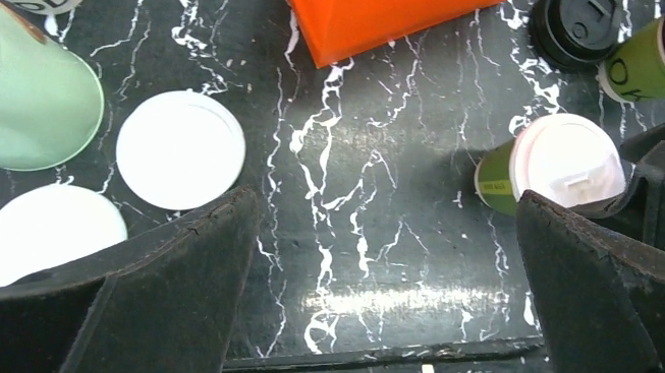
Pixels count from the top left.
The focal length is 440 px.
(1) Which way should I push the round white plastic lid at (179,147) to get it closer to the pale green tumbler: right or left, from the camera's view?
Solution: Left.
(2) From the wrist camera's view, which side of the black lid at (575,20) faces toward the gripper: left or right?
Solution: Left.
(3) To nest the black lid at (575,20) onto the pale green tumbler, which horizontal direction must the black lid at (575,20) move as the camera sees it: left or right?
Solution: Left.
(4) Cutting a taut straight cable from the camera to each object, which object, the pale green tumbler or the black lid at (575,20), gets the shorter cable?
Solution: The pale green tumbler.
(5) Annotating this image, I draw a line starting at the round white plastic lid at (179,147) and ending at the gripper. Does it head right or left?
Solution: Right.
